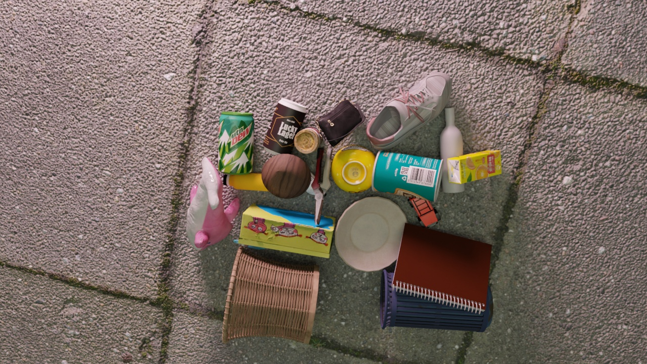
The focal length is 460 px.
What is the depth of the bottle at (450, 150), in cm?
108.7
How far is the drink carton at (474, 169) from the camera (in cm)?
106.3
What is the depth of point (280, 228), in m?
1.085
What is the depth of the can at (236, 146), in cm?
111.4
